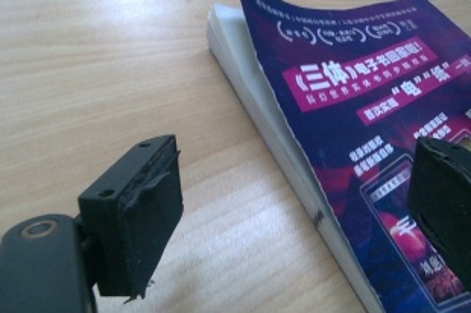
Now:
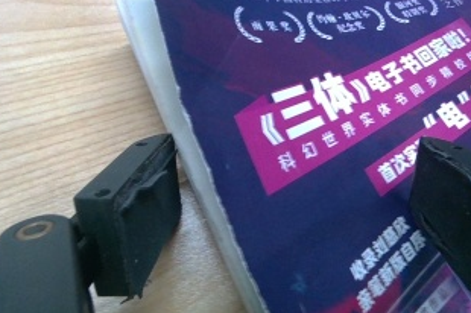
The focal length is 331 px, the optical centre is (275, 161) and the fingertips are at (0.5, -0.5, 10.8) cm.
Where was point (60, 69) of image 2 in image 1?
[169, 61]
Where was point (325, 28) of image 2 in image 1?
[328, 38]
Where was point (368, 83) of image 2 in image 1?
[356, 69]
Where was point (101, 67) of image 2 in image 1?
[192, 60]
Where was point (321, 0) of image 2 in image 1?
[324, 23]
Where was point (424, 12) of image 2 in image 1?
[391, 32]
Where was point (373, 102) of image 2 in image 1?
[359, 79]
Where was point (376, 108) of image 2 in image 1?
[361, 82]
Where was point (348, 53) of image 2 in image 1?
[343, 52]
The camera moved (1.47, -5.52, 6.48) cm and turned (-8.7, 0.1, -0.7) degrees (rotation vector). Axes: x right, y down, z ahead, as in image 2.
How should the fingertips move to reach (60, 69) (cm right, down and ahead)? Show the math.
Same point in image 1: (169, 61)
Lens distortion: small
With the camera's turn undone = (169, 61) rotated by (8.7, -0.1, 0.7) degrees = (163, 2)
Disparity in x = 163 - 60 = 103 px
Pixels from centre = 163 - 275 = -112 px
Depth = (focal length × move right - pixels from centre × move ahead) / disparity = (331 × 1.47 - (-112) × 6.48) / 103 = (486.57 - (-725.76)) / 103 = 1212.33 / 103 = 11.8 cm
Right of the camera = (x - centre x) × depth / focal length = (60 - 275) × 11.8 / 331 = -7.7 cm
Down from the camera = (y - centre y) × depth / focal length = (69 - 161) × 11.8 / 331 = -3.3 cm
From the fingertips = (right, down, depth) - fingertips = (-7.7, -3.3, 11.8) - (0.5, -0.5, 10.8) = (-8.2, -2.8, 1.0) cm
Is that point where the fingertips would close? no
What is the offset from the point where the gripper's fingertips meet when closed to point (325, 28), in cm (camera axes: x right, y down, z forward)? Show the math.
Same point in image 1: (328, 38)
Lens distortion: small
With the camera's turn undone = (328, 38) rotated by (8.7, -0.1, 0.7) degrees = (333, -22)
Disparity in y = -22 - 28 = -50 px
Pixels from centre = -22 - 161 = -183 px
Depth = (focal length × move down - pixels from centre × move ahead) / disparity = (331 × (-5.52) - (-183) × 6.48) / (-50) = (-1827.12 - (-1185.84)) / (-50) = -641.28 / (-50) = 12.8 cm
Right of the camera = (x - centre x) × depth / focal length = (325 - 275) × 12.8 / 331 = 1.9 cm
Down from the camera = (y - centre y) × depth / focal length = (28 - 161) × 12.8 / 331 = -5.1 cm
From the fingertips = (right, down, depth) - fingertips = (1.9, -5.1, 12.8) - (0.5, -0.5, 10.8) = (1.4, -4.6, 2.0) cm
Is that point where the fingertips would close? no
